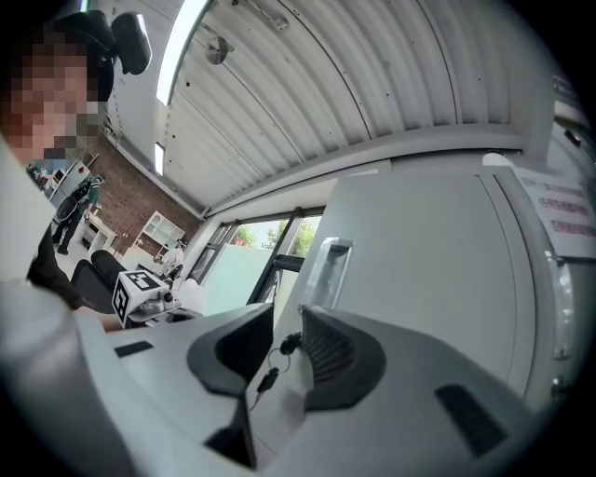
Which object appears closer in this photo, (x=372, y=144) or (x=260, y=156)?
(x=372, y=144)

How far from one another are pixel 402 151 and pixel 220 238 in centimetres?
337.2

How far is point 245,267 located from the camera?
5.716 feet

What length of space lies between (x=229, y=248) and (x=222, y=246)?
1.002 feet

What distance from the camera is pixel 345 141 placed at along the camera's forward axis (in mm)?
1070

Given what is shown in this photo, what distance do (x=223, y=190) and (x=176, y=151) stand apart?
122.3 cm

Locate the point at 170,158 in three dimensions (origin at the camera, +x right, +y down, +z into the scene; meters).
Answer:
(-2.612, -1.673, 2.215)

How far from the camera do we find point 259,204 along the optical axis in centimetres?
197.8

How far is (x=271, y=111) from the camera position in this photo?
1.047m

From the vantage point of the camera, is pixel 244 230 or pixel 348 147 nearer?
pixel 348 147

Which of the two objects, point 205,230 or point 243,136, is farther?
point 205,230

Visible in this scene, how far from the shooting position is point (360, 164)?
1017mm

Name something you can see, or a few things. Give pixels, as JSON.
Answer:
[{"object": "key", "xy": [268, 379]}]

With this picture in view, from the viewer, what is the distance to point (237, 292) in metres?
1.546

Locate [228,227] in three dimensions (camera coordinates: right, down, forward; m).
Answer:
(-1.471, -0.210, 3.053)

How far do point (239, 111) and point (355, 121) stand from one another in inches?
44.28

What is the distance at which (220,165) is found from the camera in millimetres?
1976

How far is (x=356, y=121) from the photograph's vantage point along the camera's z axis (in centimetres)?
89.7
